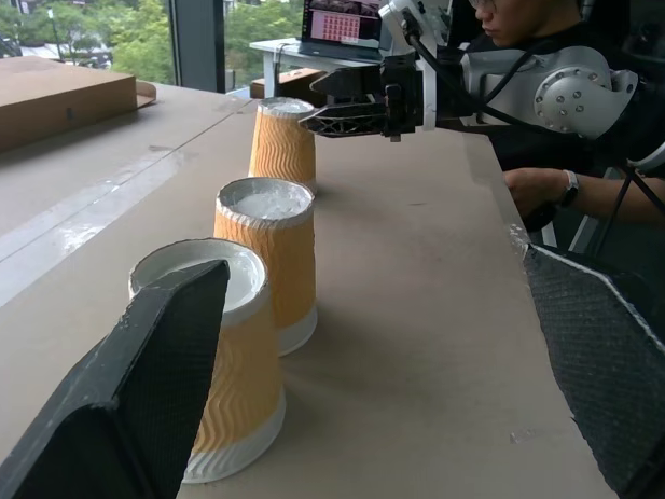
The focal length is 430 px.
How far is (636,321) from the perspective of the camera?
2.53 inches

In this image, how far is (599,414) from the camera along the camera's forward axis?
7.2 cm

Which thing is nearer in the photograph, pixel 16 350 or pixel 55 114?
pixel 16 350

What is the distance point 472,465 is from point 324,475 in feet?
0.23

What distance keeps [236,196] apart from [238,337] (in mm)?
101

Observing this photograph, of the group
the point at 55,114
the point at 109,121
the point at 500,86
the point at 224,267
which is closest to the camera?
the point at 224,267

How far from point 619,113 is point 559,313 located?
1.070 feet

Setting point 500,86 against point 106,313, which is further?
point 500,86

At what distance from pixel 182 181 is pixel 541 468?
38.0cm

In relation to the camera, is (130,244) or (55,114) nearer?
(130,244)

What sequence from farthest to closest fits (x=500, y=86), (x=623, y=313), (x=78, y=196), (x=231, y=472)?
(x=78, y=196) > (x=500, y=86) > (x=231, y=472) > (x=623, y=313)

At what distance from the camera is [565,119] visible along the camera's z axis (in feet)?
1.10

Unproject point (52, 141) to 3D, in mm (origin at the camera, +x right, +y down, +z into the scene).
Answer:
(-315, -122, 478)

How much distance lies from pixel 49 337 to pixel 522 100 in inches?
14.60

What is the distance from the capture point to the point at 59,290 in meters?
0.28

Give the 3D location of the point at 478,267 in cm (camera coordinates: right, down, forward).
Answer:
(11.9, 1.5, 34.7)

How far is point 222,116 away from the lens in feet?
2.05

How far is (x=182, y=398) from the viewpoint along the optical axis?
74 millimetres

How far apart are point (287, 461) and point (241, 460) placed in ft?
0.07

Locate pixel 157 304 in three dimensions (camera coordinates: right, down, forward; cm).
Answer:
(-2.9, 0.9, 7.1)

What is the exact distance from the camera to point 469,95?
0.34m

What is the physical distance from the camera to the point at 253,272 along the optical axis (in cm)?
18.0

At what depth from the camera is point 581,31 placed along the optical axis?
78.3cm
